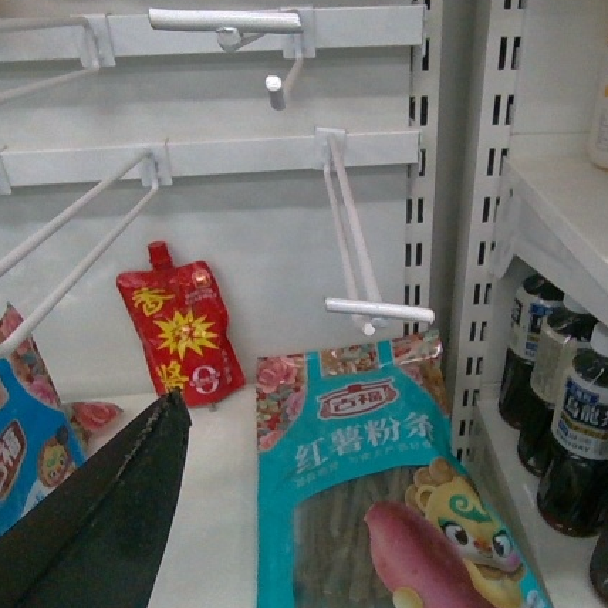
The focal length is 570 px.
Input: The teal snack bag at (362, 503) — how much sideways and how much up or down to line up? (Unit: mm) A rough figure will do.
Output: left by 13 and down by 295
Input: How far must the jaws travel forward to reach the level of the teal snack bag at (362, 503)? (Unit: mm) A rough figure will do. Leave out the unit.
Output: 220
